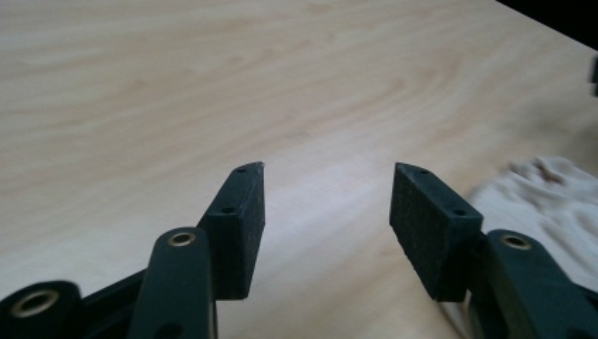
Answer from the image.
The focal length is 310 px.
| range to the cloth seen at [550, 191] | 22.5 cm |
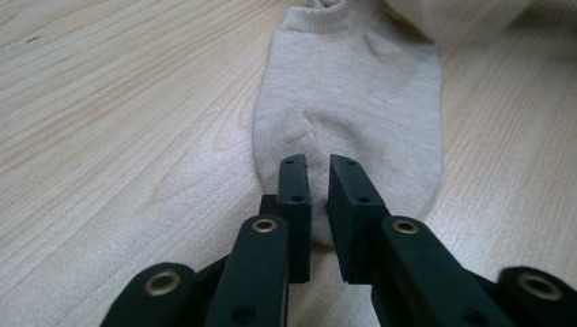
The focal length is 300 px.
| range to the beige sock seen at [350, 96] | 12.7 cm |
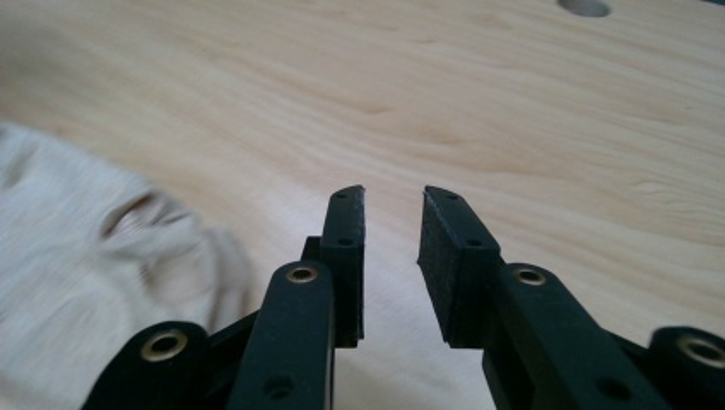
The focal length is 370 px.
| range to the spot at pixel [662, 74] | 27.9 cm |
